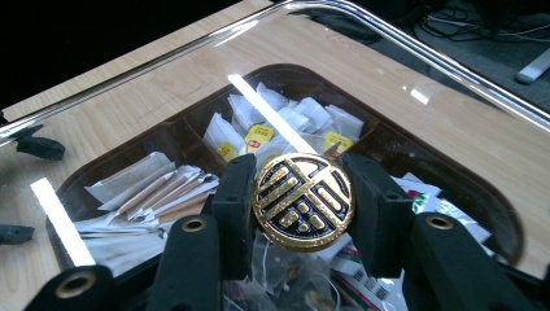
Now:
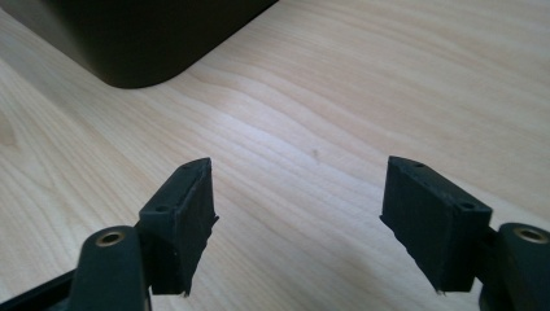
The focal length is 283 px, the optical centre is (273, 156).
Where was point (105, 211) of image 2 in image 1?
out of view
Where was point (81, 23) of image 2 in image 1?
out of view
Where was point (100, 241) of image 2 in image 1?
on the gripper
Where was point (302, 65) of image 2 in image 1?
out of view
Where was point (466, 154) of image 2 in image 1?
out of view
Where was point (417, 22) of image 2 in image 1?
out of view
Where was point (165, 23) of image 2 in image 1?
out of view
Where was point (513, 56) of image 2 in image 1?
out of view
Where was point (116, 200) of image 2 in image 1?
out of view
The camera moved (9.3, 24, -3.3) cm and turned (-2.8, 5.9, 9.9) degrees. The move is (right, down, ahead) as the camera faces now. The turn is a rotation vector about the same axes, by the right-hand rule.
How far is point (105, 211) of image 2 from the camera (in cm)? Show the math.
Same point in image 1: out of view, so can't triangulate
Depth by eye ≈ 14.4 cm
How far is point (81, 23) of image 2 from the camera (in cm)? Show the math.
Same point in image 1: out of view, so can't triangulate
Depth by eye ≈ 15.0 cm
